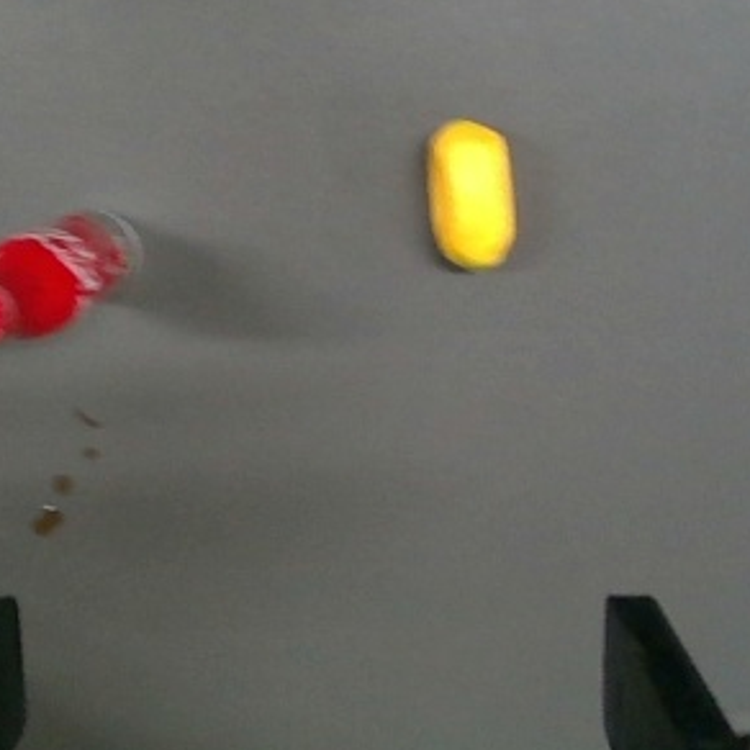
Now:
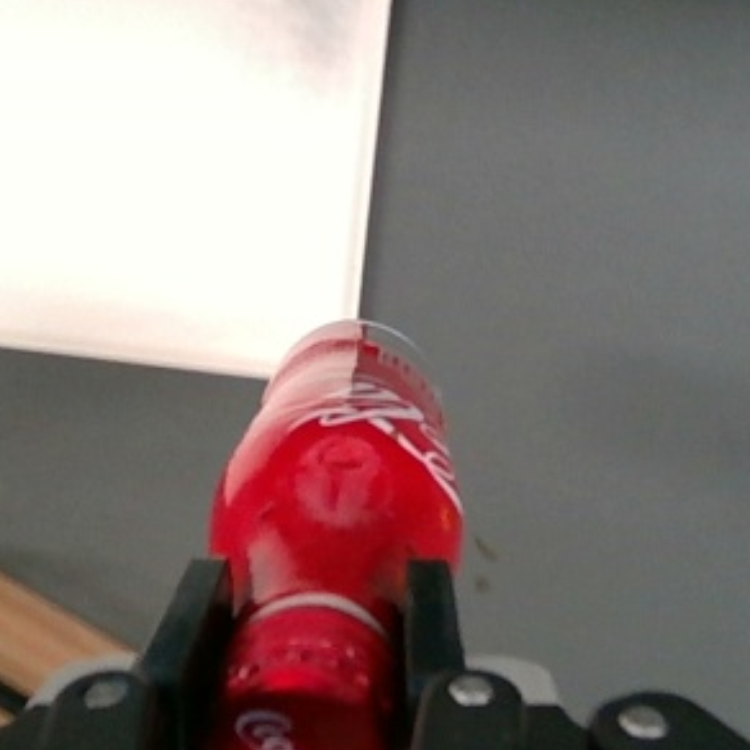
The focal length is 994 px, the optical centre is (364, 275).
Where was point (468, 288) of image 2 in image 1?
[18, 170]
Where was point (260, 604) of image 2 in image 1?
moved
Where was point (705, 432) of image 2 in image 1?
[266, 278]
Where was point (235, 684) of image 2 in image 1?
moved
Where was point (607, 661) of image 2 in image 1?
[223, 514]
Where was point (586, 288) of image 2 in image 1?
[127, 154]
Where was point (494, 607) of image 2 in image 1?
[106, 475]
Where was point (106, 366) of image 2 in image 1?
out of view
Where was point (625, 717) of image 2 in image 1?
on the gripper
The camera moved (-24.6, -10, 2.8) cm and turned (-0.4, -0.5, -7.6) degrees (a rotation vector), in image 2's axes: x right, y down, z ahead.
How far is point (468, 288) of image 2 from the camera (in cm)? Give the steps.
Match in image 1: (18, 170)
Lens distortion: small
With the camera's turn undone = (18, 170) rotated by (0.4, 0.5, 7.6) degrees = (45, 119)
Disparity in x = 45 - 468 = -423 px
Pixels from centre = 45 - 364 = -319 px
Depth = (focal length · move right - pixels from centre · move ahead) / disparity = (994 · (-24.6) - (-319) · 2.8) / (-423) = (-24452.4 - (-893.2)) / (-423) = -23559.2 / (-423) = 55.7 cm
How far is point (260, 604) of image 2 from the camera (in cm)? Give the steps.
Match in image 1: it moved, so can't triangulate
Estimated depth ≈ 14.3 cm
